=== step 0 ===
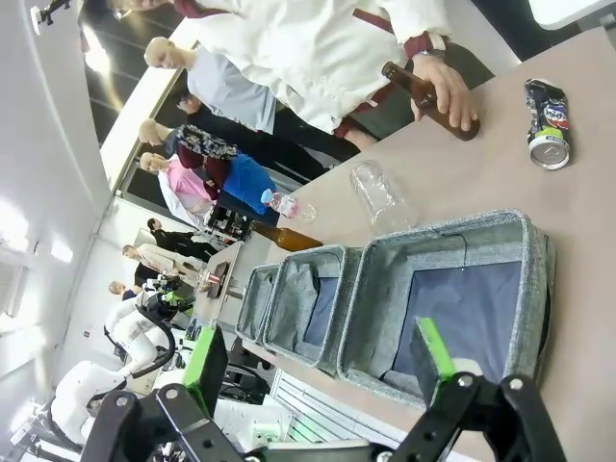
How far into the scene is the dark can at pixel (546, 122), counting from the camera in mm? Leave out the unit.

353

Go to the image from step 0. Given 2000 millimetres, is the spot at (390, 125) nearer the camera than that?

yes

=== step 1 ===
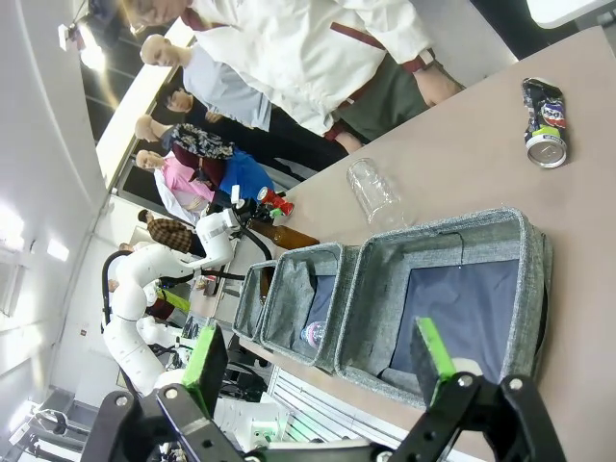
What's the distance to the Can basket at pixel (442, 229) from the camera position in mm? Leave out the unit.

432

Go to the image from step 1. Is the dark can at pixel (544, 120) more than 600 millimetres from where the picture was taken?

no

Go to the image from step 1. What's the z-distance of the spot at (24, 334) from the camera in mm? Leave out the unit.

2945

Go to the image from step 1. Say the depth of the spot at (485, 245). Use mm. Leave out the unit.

427

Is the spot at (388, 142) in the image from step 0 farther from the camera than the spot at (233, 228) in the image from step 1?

no

